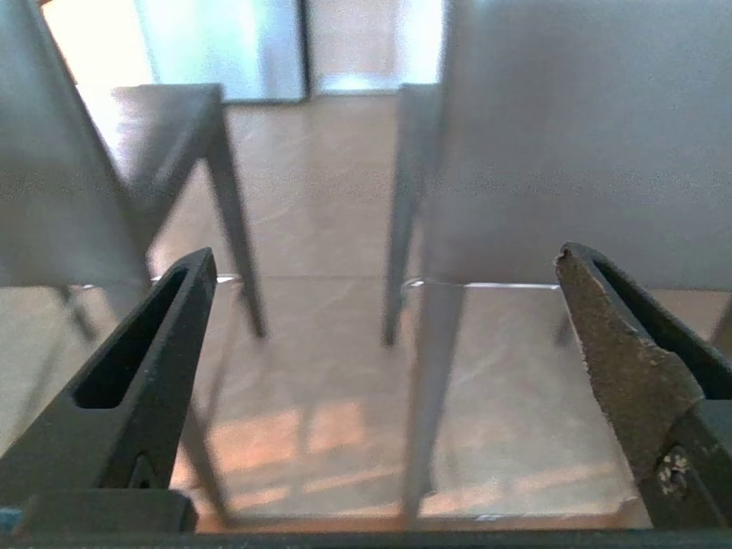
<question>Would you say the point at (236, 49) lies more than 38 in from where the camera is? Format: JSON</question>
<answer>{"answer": true}</answer>
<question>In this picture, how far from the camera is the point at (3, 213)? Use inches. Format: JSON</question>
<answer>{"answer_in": 15.1}</answer>
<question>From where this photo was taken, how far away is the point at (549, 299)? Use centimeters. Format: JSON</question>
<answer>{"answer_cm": 118.1}</answer>
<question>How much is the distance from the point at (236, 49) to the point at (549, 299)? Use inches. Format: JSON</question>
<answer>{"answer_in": 59.4}</answer>
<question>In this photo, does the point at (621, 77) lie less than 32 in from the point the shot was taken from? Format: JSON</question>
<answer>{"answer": true}</answer>
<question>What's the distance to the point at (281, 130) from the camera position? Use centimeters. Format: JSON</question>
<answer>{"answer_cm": 186.3}</answer>
